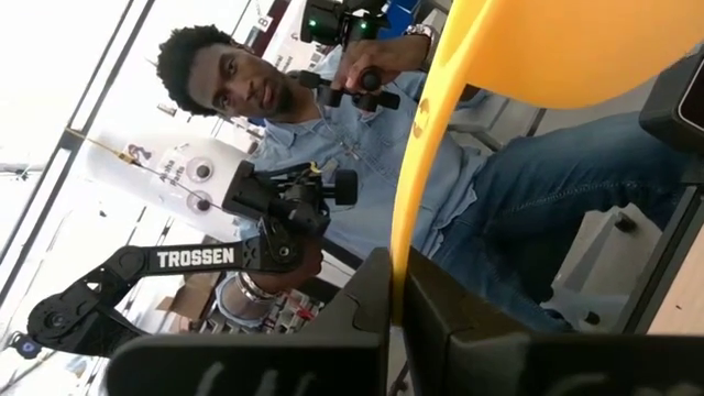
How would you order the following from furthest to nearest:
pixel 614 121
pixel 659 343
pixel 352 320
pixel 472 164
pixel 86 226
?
1. pixel 86 226
2. pixel 472 164
3. pixel 614 121
4. pixel 352 320
5. pixel 659 343

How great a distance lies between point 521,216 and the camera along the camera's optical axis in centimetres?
70.3

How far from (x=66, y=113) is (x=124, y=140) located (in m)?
0.434

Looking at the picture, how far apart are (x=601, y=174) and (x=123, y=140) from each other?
101.80 inches

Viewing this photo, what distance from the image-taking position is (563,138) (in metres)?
0.640

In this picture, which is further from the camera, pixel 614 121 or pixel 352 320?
pixel 614 121

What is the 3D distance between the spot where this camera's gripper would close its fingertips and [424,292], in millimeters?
36

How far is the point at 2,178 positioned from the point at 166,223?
3.582 ft

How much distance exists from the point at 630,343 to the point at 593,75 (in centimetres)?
9.8

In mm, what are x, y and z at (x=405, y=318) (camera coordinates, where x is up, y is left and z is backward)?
(-29, -13, -87)

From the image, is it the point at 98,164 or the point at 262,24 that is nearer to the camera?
the point at 98,164

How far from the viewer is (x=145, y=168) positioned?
231.5 centimetres

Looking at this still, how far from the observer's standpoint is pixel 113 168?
230.7cm

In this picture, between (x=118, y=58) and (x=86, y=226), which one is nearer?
(x=118, y=58)

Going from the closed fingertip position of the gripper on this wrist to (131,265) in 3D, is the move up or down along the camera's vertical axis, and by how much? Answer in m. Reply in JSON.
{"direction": "down", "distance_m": 0.060}

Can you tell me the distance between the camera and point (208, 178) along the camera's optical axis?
7.741 ft

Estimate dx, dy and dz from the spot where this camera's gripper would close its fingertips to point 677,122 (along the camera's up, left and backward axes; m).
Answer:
(0.065, -0.182, -0.100)

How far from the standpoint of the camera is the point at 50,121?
229.1 cm

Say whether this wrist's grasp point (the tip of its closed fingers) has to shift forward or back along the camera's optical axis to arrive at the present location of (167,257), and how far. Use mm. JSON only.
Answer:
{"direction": "forward", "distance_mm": 339}

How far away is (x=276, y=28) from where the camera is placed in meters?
2.535

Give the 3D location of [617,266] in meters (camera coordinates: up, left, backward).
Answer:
(-0.212, -0.845, -1.127)

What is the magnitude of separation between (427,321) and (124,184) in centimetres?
272.1

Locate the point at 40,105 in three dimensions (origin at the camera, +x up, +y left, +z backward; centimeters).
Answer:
(60.4, 198.4, -223.8)

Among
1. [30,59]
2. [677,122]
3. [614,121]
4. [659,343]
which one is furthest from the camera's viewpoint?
[30,59]

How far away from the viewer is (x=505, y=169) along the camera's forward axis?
724 mm

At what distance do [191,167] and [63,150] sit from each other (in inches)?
33.41

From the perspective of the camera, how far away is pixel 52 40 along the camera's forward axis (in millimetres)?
2154
